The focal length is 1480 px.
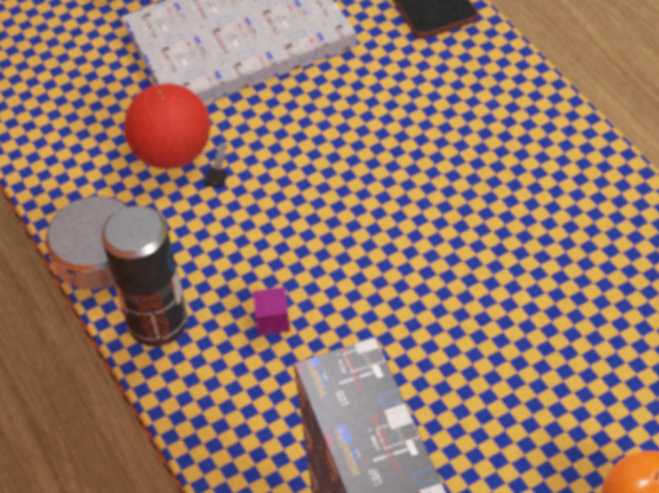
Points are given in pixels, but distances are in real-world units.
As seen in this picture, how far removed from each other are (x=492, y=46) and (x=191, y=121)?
1.048ft

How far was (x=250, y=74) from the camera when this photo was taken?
142.7cm

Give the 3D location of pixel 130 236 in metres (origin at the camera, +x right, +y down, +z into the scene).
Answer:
(-0.157, -0.008, 1.161)

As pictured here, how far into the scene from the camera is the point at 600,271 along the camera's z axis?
4.196 feet

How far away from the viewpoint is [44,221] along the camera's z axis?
1.350 metres

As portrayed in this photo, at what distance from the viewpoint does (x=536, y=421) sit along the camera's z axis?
119.3 centimetres

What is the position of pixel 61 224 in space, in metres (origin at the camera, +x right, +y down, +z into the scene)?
(-0.237, -0.019, 1.301)

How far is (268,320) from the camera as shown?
4.077 ft

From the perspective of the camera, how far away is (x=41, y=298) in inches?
86.71

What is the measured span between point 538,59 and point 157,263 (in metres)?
0.472

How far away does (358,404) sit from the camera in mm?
882

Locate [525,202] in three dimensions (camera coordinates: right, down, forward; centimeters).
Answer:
(17.5, -3.9, 133.0)

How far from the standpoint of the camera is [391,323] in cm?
125.8

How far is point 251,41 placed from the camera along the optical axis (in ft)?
4.759
